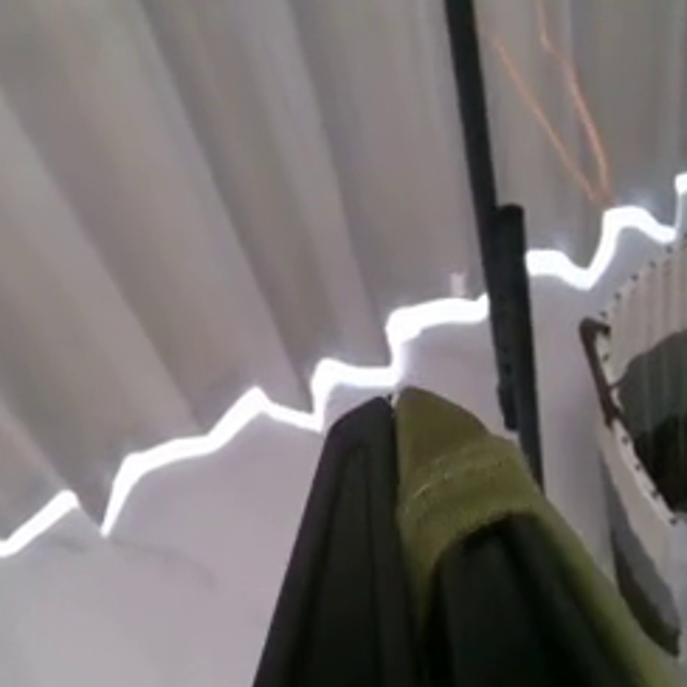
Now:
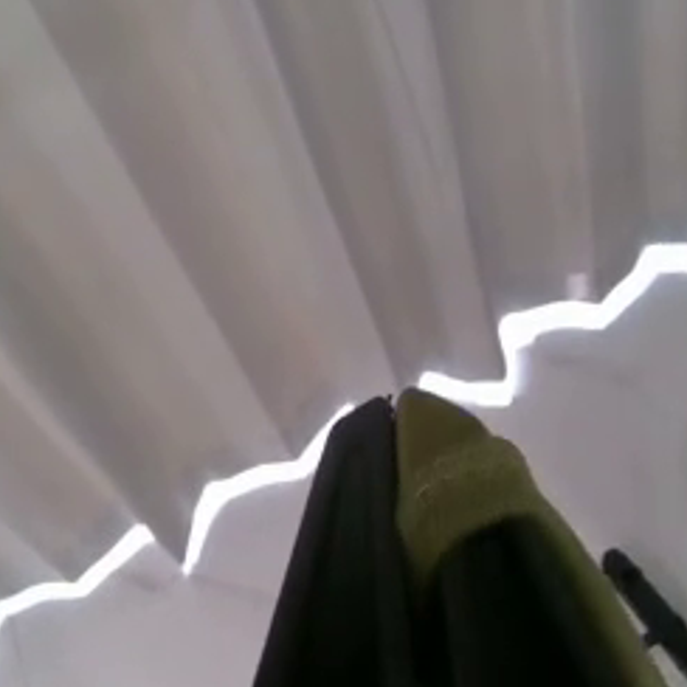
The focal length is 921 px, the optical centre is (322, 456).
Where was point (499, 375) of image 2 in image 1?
[385, 362]
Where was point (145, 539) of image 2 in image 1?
[70, 504]
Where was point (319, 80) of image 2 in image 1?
[215, 101]
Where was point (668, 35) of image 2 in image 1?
[520, 70]
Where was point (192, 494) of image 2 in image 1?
[113, 464]
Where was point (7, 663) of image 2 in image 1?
out of view
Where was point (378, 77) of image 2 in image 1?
[266, 100]
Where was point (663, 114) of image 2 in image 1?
[522, 137]
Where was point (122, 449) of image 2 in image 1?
[48, 419]
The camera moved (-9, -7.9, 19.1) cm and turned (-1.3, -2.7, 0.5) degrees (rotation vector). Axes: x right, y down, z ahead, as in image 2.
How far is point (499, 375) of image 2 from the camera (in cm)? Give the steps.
Match in image 1: (385, 362)
Lens distortion: small
Without the rotation = (385, 362) rotated by (1.3, 2.7, -0.5) degrees = (428, 340)
Shift in x = 428 − 499 = -71 px
Pixels from centre = 428 − 322 = 106 px
Depth = (focal length × move right − pixels from centre × move ahead) / shift = (921 × (-9) − 106 × 19.1) / (-71) = (-8289 − 2024.6) / (-71) = -10313.6 / (-71) = 145.3 cm
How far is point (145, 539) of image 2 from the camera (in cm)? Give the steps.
Match in image 1: (70, 504)
Lens distortion: small
Without the rotation = (70, 504) rotated by (1.3, 2.7, -0.5) degrees = (117, 485)
Shift in y = 485 − 539 = -54 px
Pixels from centre = 485 − 456 = 29 px
Depth = (focal length × move down − pixels from centre × move ahead) / shift = (921 × (-7.9) − 29 × 19.1) / (-54) = (-7275.9 − 553.9) / (-54) = -7829.8 / (-54) = 145.0 cm
